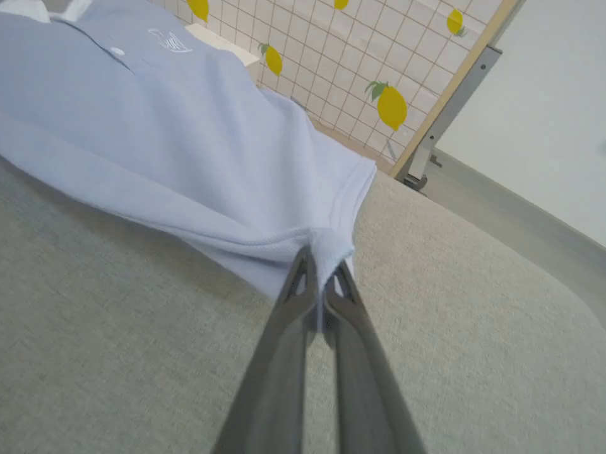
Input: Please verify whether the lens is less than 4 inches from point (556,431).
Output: nope
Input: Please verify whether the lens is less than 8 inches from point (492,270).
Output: nope
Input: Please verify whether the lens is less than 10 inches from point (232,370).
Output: yep
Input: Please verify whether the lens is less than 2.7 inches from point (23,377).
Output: nope
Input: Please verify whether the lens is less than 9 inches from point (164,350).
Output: yep
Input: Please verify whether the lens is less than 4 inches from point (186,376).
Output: nope
